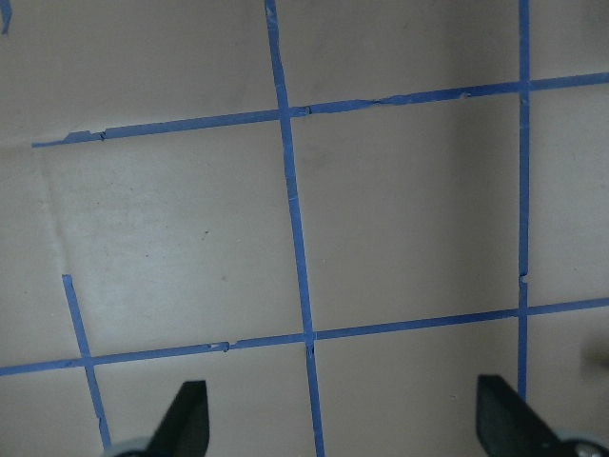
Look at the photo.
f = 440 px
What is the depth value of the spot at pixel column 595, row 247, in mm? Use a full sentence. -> The camera sees the spot at pixel column 595, row 247 at a depth of 474 millimeters.
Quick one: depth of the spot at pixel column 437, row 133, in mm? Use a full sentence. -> The depth of the spot at pixel column 437, row 133 is 442 millimeters.
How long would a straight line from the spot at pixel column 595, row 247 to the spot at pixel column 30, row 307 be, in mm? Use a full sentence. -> The Euclidean distance from the spot at pixel column 595, row 247 to the spot at pixel column 30, row 307 measures 610 millimeters.
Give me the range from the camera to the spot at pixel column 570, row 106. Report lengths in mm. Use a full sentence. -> From the viewpoint of this photo, the spot at pixel column 570, row 106 is 438 millimeters away.
